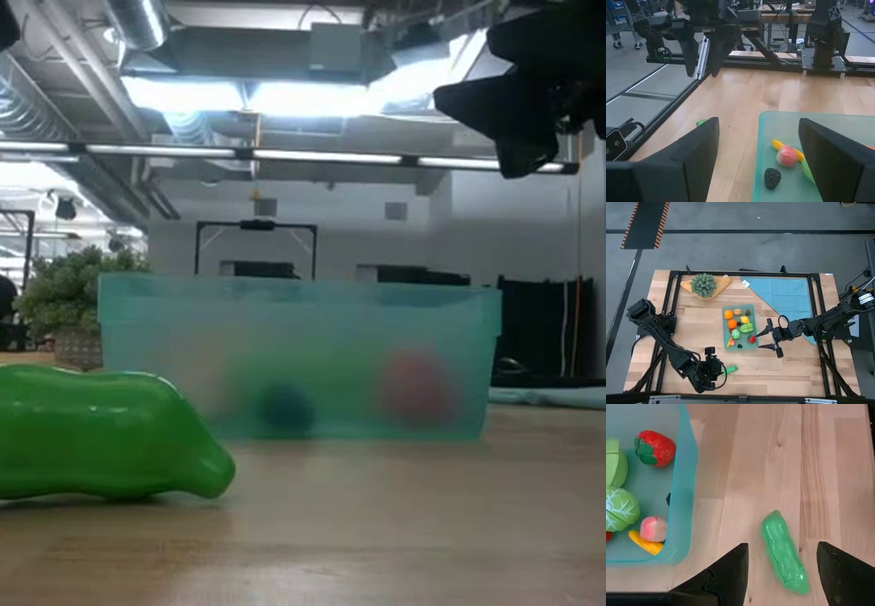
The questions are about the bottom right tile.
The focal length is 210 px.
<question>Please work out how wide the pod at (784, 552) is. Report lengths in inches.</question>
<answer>1 inch</answer>
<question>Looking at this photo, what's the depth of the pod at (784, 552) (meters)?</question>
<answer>0.20 meters</answer>
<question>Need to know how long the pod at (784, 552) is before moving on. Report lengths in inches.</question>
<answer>3 inches</answer>
